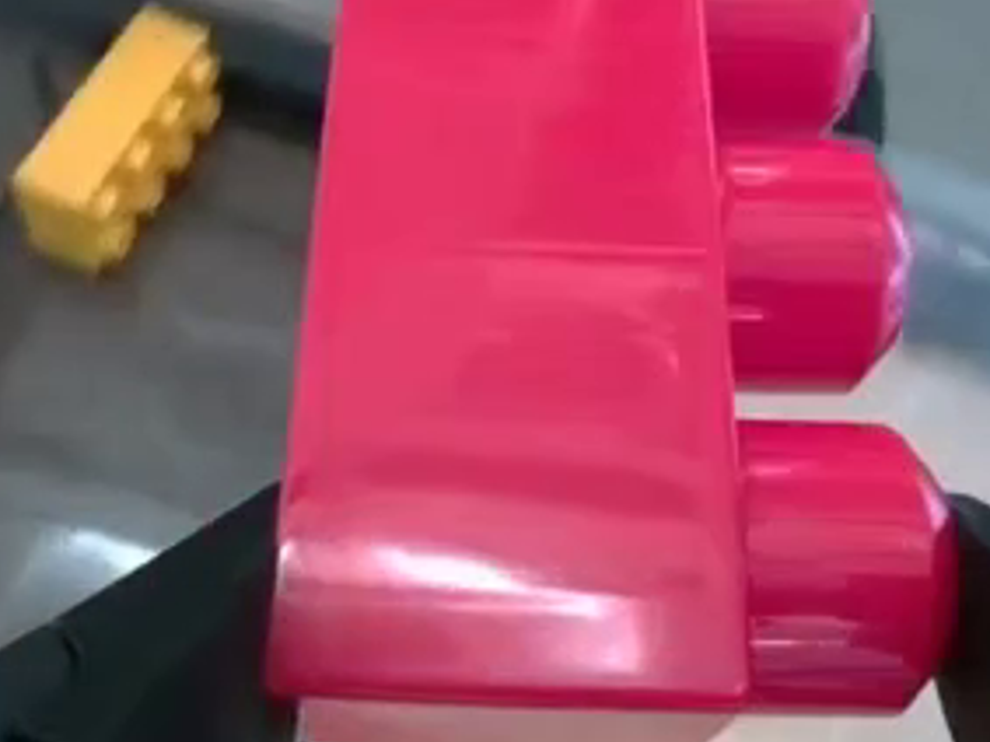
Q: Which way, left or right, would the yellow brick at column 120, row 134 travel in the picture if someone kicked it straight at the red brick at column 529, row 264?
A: Right
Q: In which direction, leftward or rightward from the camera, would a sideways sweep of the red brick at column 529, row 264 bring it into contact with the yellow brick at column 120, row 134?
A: Leftward
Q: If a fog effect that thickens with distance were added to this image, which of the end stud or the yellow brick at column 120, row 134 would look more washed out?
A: The yellow brick
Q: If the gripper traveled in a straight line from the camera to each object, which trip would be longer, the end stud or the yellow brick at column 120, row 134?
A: The yellow brick
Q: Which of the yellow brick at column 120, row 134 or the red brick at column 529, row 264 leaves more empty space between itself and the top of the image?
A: The red brick
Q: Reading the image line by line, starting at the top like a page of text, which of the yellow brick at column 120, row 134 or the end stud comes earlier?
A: The yellow brick
